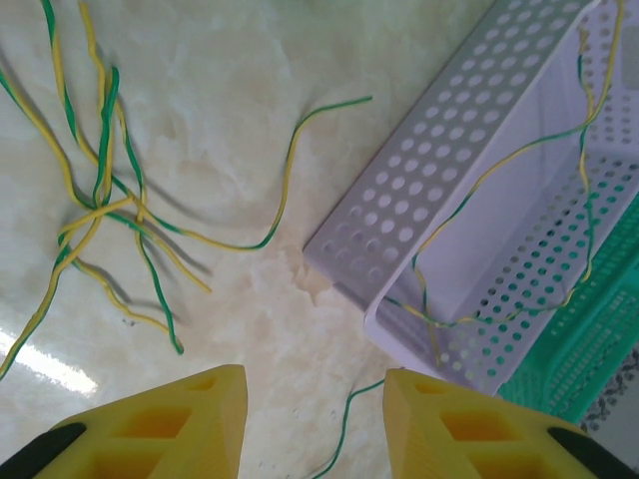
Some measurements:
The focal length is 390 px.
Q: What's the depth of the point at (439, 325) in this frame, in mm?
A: about 422 mm
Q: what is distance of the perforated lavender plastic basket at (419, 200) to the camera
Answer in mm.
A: about 223 mm
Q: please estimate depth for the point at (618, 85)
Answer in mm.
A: about 387 mm
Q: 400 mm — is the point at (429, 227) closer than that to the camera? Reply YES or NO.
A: YES
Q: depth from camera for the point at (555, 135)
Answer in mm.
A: about 422 mm
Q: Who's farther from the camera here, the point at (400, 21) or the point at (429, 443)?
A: the point at (400, 21)
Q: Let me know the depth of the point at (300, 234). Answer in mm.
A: about 269 mm
